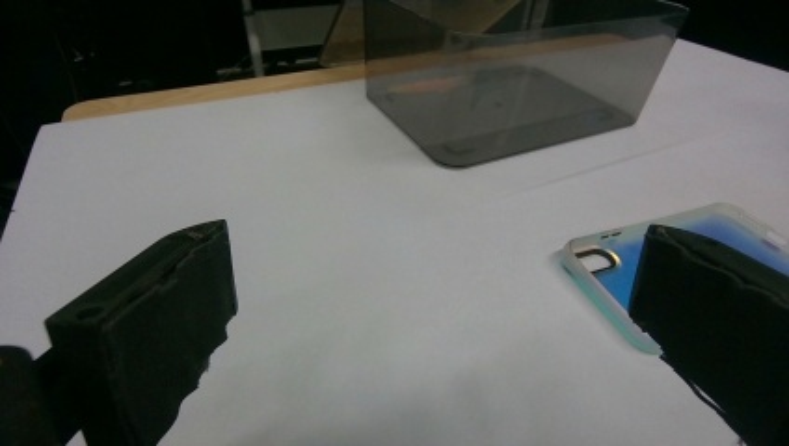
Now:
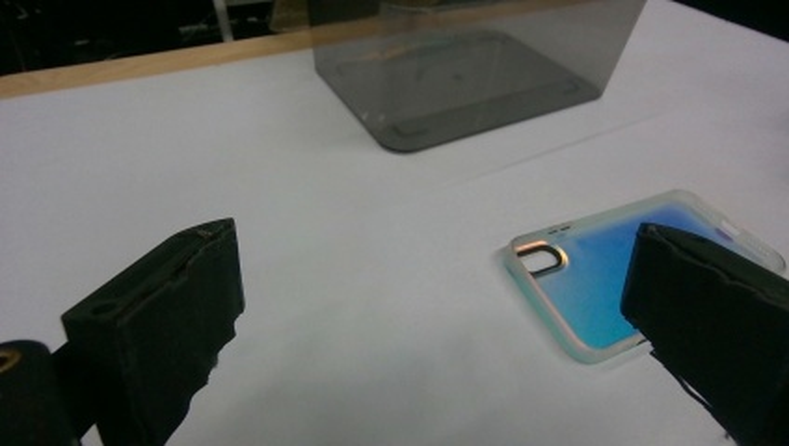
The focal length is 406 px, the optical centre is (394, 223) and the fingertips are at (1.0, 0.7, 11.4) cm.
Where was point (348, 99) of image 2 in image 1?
[400, 121]
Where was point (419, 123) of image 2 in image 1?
[469, 142]
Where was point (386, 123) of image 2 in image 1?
[438, 142]
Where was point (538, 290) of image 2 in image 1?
[599, 286]
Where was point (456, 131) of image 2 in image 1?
[505, 149]
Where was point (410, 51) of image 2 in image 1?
[458, 81]
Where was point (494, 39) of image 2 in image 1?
[529, 74]
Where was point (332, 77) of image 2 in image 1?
[383, 103]
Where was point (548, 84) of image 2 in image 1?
[584, 112]
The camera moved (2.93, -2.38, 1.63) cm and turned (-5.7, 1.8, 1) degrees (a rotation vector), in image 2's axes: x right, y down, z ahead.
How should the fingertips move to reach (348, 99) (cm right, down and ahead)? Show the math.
In image 1: (400, 121)
Lens distortion: small
Corrected for the turn = (400, 121) rotated by (5.7, -1.8, -1) degrees = (385, 77)
Shift in x = 385 - 348 = 37 px
Pixels from centre = 385 - 394 = -9 px
Depth = (focal length * move right - pixels from centre * move ahead) / shift = (406 * 2.93 - (-9) * 1.63) / 37 = (1189.58 - (-14.67)) / 37 = 1204.25 / 37 = 32.5 cm
Right of the camera = (x - centre x) * depth / focal length = (348 - 394) * 32.5 / 406 = -3.7 cm
Down from the camera = (y - centre y) * depth / focal length = (99 - 223) * 32.5 / 406 = -9.9 cm
From the fingertips = (right, down, depth) - fingertips = (-3.7, -9.9, 32.5) - (1.0, 0.7, 11.4) = (-4.7, -10.6, 21.1) cm
Between the fingers? no
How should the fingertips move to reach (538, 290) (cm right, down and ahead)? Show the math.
In image 1: (599, 286)
Lens distortion: small
Corrected for the turn = (599, 286) rotated by (5.7, -1.8, -1) degrees = (582, 241)
Shift in y = 241 - 290 = -49 px
Pixels from centre = 241 - 223 = 18 px
Depth = (focal length * move down - pixels from centre * move ahead) / shift = (406 * (-2.38) - 18 * 1.63) / (-49) = (-966.28 - 29.34) / (-49) = -995.62 / (-49) = 20.3 cm
Right of the camera = (x - centre x) * depth / focal length = (538 - 394) * 20.3 / 406 = 7.2 cm
Down from the camera = (y - centre y) * depth / focal length = (290 - 223) * 20.3 / 406 = 3.4 cm
From the fingertips = (right, down, depth) - fingertips = (7.2, 3.4, 20.3) - (1.0, 0.7, 11.4) = (6.2, 2.7, 8.9) cm
Between the fingers? no
